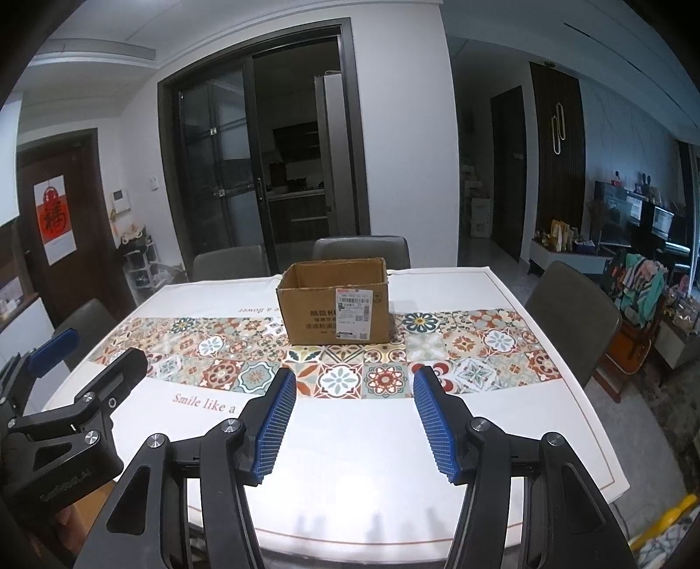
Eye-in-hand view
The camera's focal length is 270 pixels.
Comparing the white shipping label at column 353, row 303 with the box at column 329, row 301, the longer one in reality is the box.
To get the white shipping label at column 353, row 303 to the position of the box at column 329, row 301, move it in camera terms 5.0cm left, 0.4cm up and 0.1cm forward.
